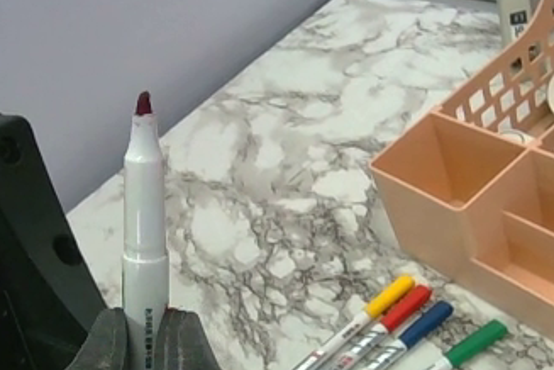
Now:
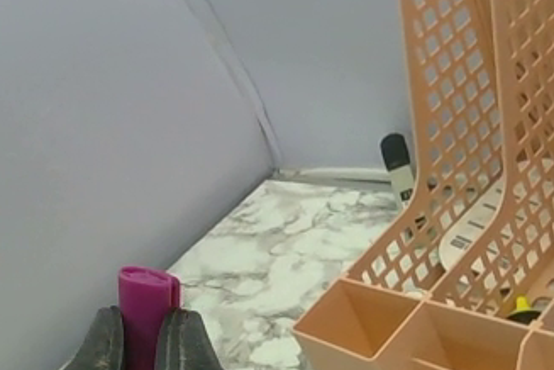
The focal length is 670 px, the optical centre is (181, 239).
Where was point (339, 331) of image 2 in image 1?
[423, 173]
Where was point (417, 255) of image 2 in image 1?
[522, 91]
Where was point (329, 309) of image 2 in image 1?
[414, 146]
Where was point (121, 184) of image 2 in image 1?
out of view
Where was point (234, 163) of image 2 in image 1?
out of view
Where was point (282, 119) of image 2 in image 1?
out of view
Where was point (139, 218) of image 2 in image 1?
[202, 21]
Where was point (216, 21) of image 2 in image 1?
out of view
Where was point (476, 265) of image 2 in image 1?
out of view
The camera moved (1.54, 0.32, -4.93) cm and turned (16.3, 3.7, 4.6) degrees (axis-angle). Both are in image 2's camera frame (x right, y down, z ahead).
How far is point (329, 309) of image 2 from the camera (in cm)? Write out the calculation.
Same point in image 1: (414, 146)
Lens distortion: small
With the camera's turn undone = (414, 146) rotated by (-16.3, -3.7, -4.6) degrees = (365, 321)
Shift in x = 365 - 329 = 36 px
Pixels from centre = 365 - 181 = 184 px
Depth = (focal length · move right - pixels from centre · move ahead) / shift = (670 · 1.54 - 184 · (-4.93)) / 36 = (1031.8 - (-907.12)) / 36 = 1938.92 / 36 = 53.9 cm
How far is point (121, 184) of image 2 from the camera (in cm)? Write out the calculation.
Same point in image 1: out of view, so can't triangulate
Depth ≈ 85.6 cm
